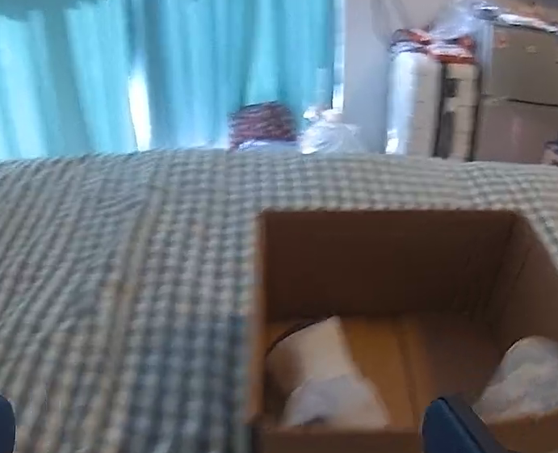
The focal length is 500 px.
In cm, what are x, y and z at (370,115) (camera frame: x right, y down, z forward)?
(43.1, -51.5, 225.9)

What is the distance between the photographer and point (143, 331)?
0.40 m

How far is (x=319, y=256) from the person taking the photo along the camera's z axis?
38.7cm

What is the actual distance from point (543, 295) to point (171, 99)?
218.6 centimetres

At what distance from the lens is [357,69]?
216.7cm

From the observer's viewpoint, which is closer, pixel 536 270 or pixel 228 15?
pixel 536 270

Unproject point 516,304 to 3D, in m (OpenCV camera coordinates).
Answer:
(0.195, 0.060, 0.370)

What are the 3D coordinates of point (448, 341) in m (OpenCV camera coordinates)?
(0.145, 0.095, 0.396)

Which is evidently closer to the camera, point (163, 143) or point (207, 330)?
point (207, 330)

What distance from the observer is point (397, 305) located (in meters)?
0.42

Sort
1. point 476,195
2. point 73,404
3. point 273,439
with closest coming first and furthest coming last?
1. point 273,439
2. point 73,404
3. point 476,195

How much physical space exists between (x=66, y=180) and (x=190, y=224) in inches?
8.75

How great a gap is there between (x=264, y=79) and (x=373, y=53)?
0.55 m

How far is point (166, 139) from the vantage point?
238.2 cm

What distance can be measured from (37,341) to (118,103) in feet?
5.75

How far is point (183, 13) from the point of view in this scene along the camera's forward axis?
210.6 centimetres

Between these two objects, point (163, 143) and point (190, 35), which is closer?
point (190, 35)

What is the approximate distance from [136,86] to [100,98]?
21.89 inches

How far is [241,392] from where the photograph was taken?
364mm

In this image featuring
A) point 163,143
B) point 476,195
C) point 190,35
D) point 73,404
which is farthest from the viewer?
point 163,143

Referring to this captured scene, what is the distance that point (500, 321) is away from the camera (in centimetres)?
39.1

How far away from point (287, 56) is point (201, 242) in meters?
1.95

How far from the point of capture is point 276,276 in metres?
0.40
